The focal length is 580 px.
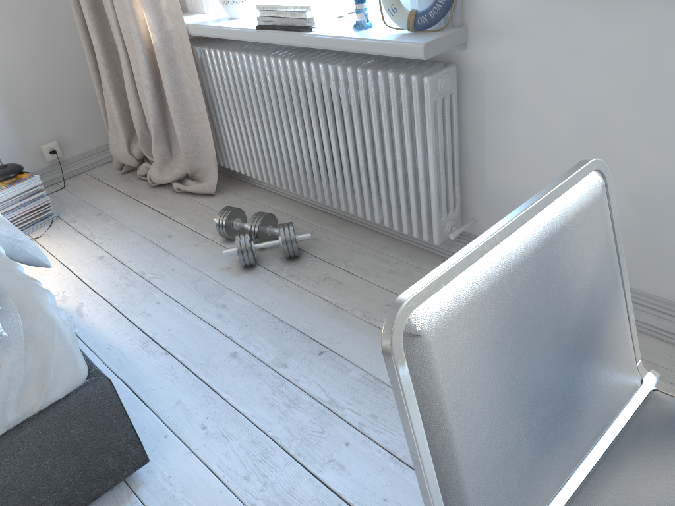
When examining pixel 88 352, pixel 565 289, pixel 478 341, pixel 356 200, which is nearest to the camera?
pixel 478 341

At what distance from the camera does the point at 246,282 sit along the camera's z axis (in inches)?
81.1

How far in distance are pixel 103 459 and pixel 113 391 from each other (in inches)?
6.7

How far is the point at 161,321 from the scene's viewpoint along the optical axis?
1.93 metres

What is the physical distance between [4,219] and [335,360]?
118 centimetres

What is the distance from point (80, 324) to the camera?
199 centimetres

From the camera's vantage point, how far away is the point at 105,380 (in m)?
1.25

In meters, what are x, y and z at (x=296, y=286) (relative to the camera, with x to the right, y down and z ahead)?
(-0.14, 0.08, 2.00)

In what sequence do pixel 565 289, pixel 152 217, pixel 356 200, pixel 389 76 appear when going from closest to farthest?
pixel 565 289
pixel 389 76
pixel 356 200
pixel 152 217

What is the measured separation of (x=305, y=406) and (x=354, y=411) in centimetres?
13

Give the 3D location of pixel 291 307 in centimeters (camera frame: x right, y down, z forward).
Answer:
(-15, 14, 190)

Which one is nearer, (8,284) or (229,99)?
(8,284)

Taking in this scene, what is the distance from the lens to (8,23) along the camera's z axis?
2793 millimetres

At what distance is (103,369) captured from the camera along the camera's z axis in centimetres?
177

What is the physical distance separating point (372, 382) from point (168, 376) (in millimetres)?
601

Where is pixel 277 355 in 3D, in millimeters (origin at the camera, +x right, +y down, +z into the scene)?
(-175, 269, 1710)

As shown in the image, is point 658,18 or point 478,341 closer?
point 478,341

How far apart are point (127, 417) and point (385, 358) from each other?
96 centimetres

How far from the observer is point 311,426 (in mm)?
1466

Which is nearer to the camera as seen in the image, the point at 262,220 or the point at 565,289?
the point at 565,289

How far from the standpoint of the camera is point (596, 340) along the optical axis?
756mm

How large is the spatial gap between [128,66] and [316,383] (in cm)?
179

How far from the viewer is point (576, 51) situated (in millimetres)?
1408
